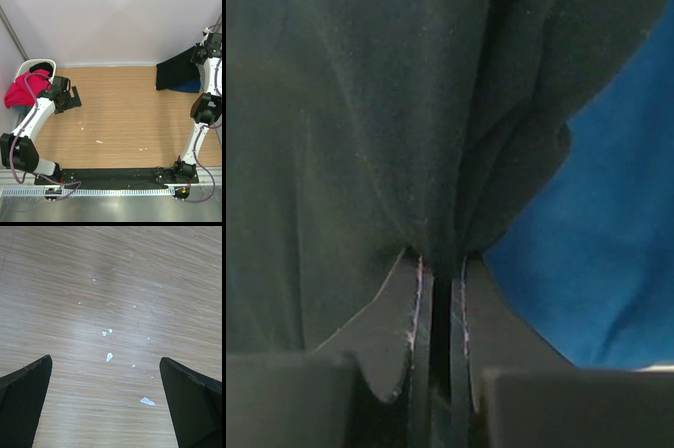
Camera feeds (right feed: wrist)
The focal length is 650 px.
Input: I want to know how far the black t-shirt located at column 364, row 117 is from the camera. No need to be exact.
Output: 15cm.
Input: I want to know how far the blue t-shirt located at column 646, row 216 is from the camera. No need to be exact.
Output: 32cm.
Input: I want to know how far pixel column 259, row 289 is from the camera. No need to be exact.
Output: 31cm.
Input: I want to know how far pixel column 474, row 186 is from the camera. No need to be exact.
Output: 13cm.
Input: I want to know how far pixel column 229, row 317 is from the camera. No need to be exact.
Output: 34cm.
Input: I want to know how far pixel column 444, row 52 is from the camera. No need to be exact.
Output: 13cm.
